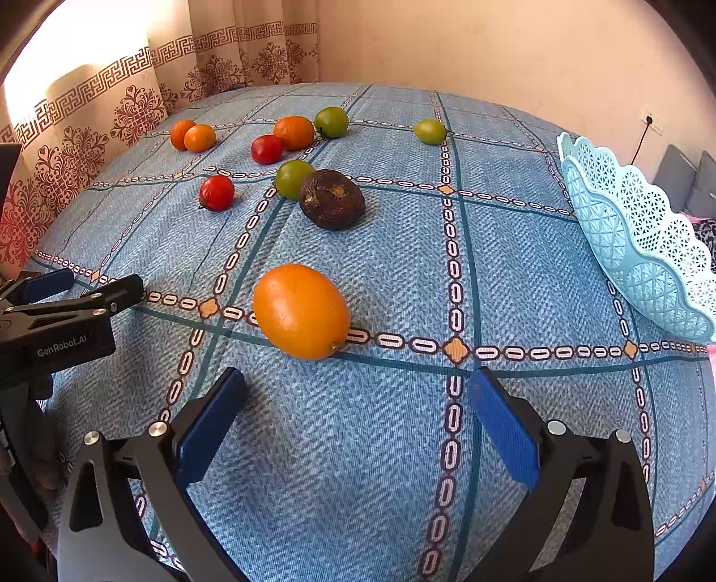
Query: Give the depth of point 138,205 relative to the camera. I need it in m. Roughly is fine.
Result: about 0.19 m
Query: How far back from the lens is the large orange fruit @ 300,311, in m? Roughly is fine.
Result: about 0.10 m
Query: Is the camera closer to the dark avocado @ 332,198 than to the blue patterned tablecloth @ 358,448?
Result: no
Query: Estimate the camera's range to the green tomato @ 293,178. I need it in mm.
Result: about 168 mm
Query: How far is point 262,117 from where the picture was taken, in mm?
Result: about 291 mm
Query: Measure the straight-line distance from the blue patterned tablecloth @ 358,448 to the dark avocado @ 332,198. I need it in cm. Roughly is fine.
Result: about 13 cm
